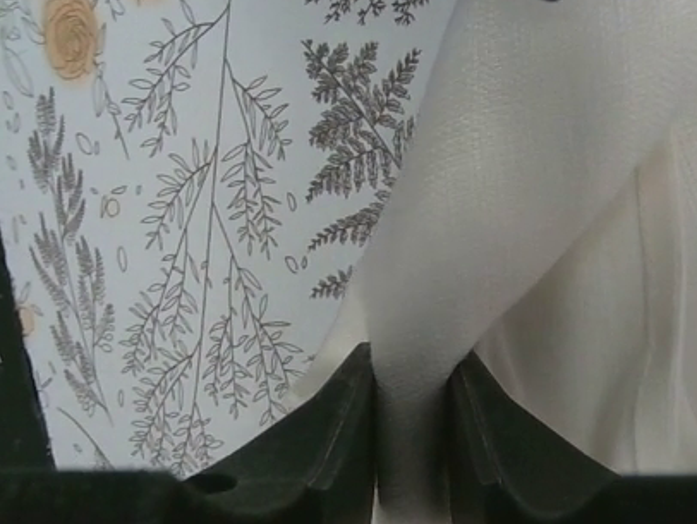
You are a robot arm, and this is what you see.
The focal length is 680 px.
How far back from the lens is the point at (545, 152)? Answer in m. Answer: 0.114 m
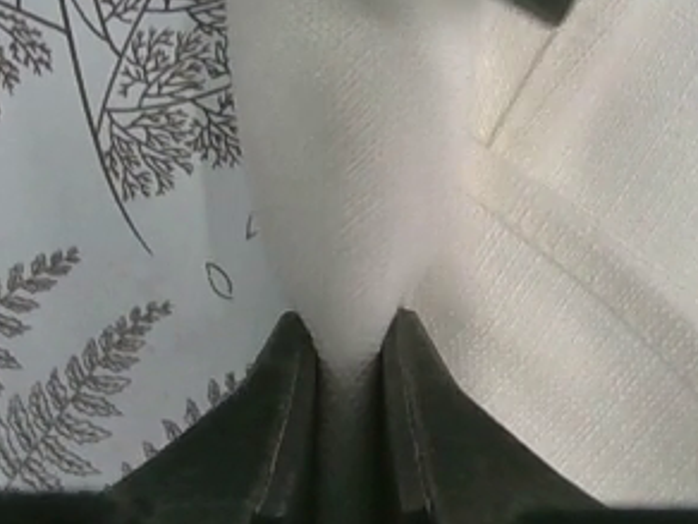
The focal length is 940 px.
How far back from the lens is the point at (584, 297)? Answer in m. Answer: 0.157 m
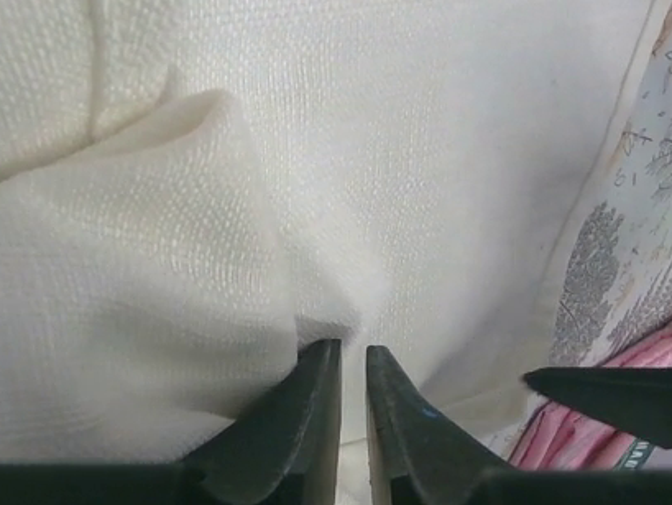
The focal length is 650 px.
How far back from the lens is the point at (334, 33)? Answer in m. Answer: 0.106 m
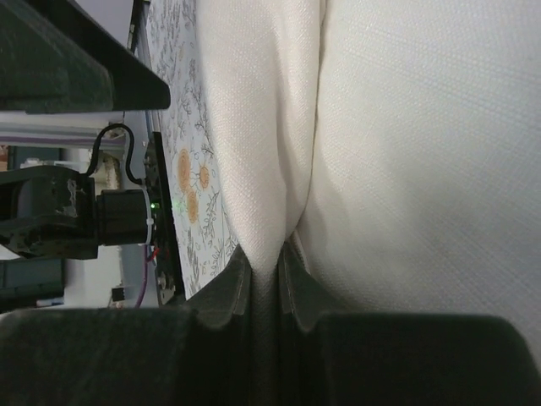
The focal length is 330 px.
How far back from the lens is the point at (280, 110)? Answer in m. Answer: 0.138 m
